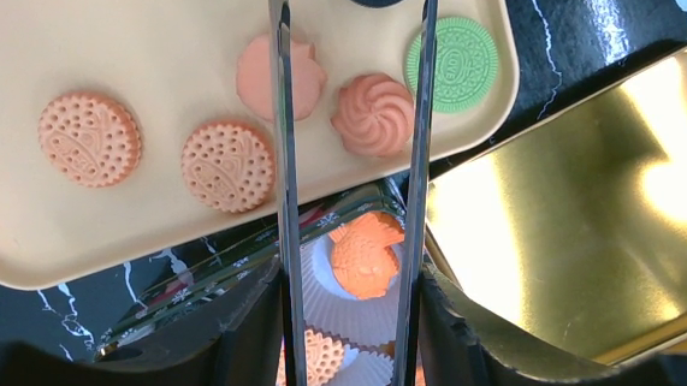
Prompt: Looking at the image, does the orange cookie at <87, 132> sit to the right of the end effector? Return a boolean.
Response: False

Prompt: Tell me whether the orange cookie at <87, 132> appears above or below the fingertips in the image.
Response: Above.

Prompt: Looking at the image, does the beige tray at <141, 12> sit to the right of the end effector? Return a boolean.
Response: False

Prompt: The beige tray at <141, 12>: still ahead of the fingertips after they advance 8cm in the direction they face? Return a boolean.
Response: True

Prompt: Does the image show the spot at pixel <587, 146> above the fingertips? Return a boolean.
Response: True.

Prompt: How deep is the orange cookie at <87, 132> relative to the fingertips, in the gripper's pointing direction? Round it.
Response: Approx. 4in.

